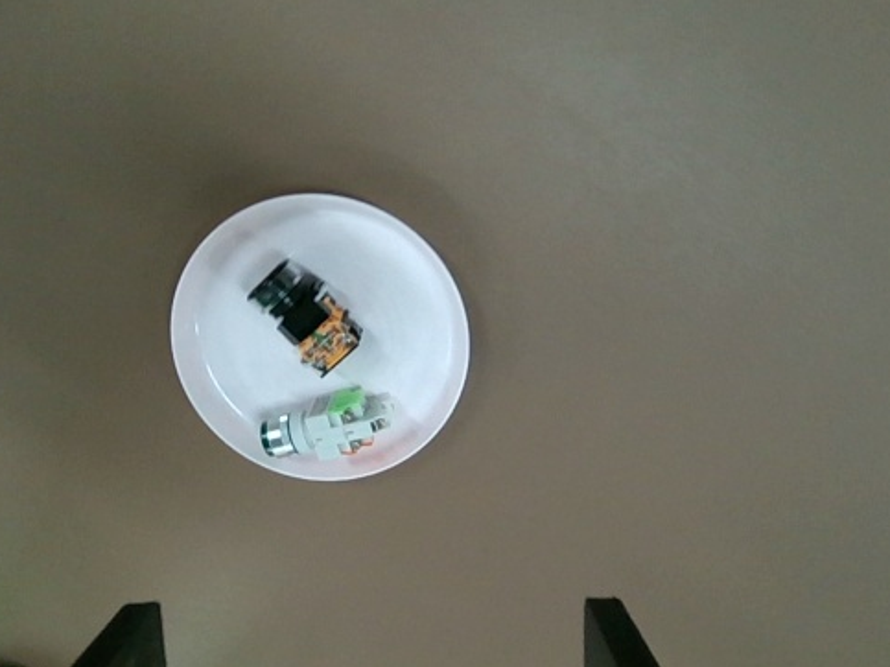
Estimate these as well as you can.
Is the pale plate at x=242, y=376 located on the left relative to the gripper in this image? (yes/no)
Yes.
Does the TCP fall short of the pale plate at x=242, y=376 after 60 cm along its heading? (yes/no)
No.
